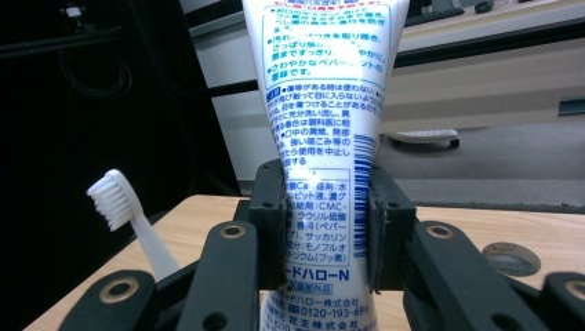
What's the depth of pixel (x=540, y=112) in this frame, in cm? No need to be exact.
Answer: 107
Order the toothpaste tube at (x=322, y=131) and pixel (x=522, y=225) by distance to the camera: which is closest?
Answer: toothpaste tube at (x=322, y=131)
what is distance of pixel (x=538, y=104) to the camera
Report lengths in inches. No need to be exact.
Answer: 42
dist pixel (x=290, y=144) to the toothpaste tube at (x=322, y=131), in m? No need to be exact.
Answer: 0.01
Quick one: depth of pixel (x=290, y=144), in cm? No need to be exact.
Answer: 9
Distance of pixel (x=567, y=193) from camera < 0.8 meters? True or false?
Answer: false
